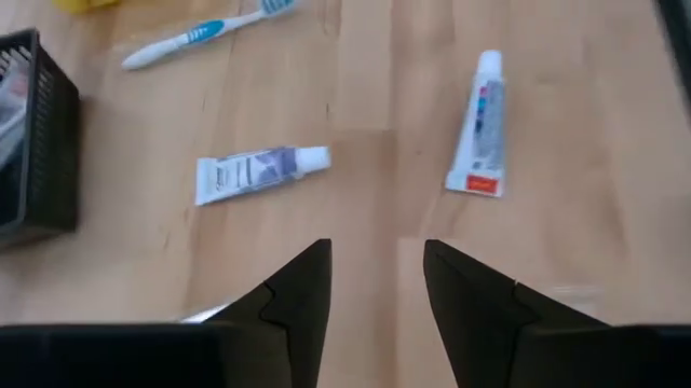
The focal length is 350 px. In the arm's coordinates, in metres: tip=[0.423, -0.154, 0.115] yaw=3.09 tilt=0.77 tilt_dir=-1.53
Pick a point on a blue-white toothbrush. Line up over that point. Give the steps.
Blue-white toothbrush: pixel (200, 35)
Going straight down, the gripper lands at: (382, 303)
Gap right in the picture ≈ -0.142 m
Gap up in the picture ≈ 0.214 m
Picture right, in the arm's axes = (cos(yaw), sin(yaw)) = (cos(3.09), sin(3.09)) = (-0.999, 0.052)
Picture up, in the arm's axes = (-sin(yaw), cos(yaw)) = (-0.052, -0.999)
Move = gap right × picture right + gap up × picture up = -0.142 × (-0.999, 0.052) + 0.214 × (-0.052, -0.999) = (0.131, -0.221) m
Target = tip + move = (0.423, -0.154) + (0.131, -0.221) = (0.554, -0.375) m
Distance to move = √(0.131² + (-0.221)²) = 0.257 m
Lined up before moving (within 0.02 m)? 0.257 ≥ 0.02, so no
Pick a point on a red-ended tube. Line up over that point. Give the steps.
Red-ended tube: pixel (482, 127)
Going straight down, the gripper lands at: (382, 303)
Gap right in the picture ≈ 0.070 m
Gap up in the picture ≈ 0.107 m
Picture right, in the arm's axes = (cos(yaw), sin(yaw)) = (cos(3.09), sin(3.09)) = (-0.999, 0.052)
Picture up, in the arm's axes = (-sin(yaw), cos(yaw)) = (-0.052, -0.999)
Move = gap right × picture right + gap up × picture up = 0.070 × (-0.999, 0.052) + 0.107 × (-0.052, -0.999) = (-0.075, -0.103) m
Target = tip + move = (0.423, -0.154) + (-0.075, -0.103) = (0.348, -0.257) m
Distance to move = √((-0.075)² + (-0.103)²) = 0.127 m
Lined up before moving (within 0.02 m)? 0.127 ≥ 0.02, so no
